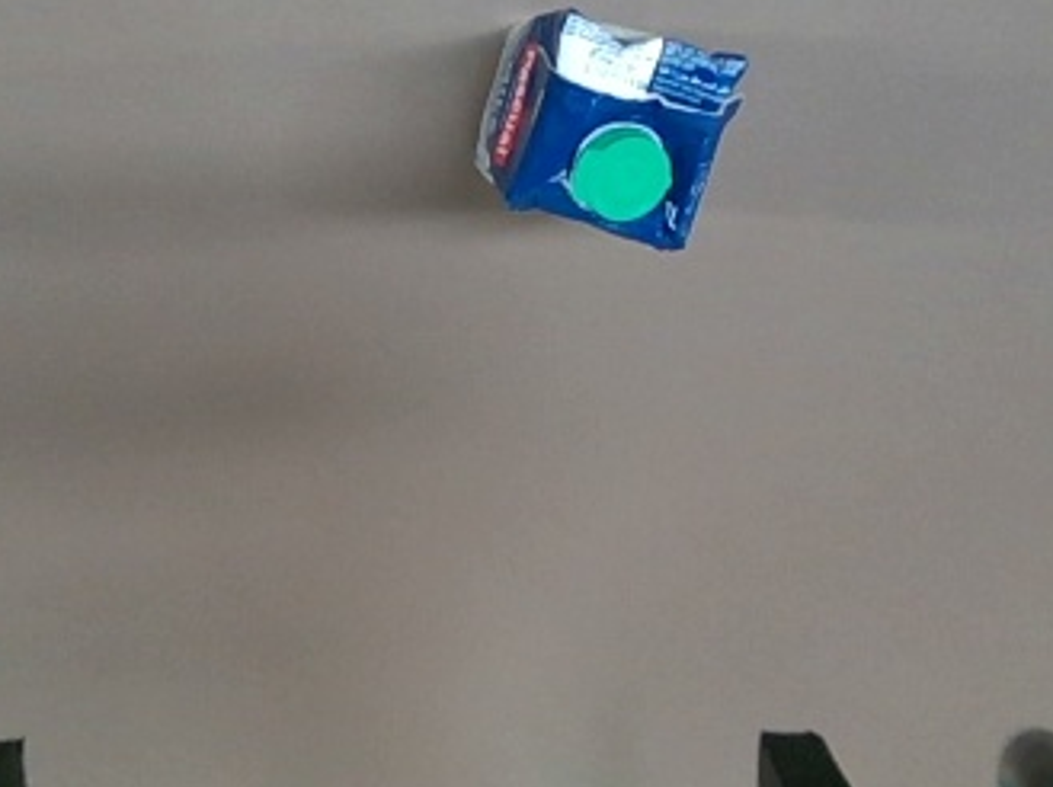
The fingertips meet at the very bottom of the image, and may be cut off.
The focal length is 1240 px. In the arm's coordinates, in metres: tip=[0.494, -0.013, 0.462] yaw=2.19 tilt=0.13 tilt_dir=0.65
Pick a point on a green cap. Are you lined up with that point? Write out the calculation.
Green cap: pixel (619, 174)
Where the gripper would land: (439, 198)
Offset right in the picture ≈ 0.062 m
Offset up in the picture ≈ 0.039 m
Picture right, in the arm's axes = (cos(yaw), sin(yaw)) = (cos(2.19), sin(2.19)) = (-0.580, 0.814)
Picture up, in the arm's axes = (-sin(yaw), cos(yaw)) = (-0.814, -0.580)
Move = offset right × picture right + offset up × picture up = 0.062 × (-0.580, 0.814) + 0.039 × (-0.814, -0.580) = (-0.068, 0.028) m
New position = tip + move = (0.494, -0.013) + (-0.068, 0.028) = (0.426, 0.015) m
Length of the move = √((-0.068)² + 0.028²) = 0.074 m
Lined up (within 0.02 m)? 0.074 ≥ 0.02, so no
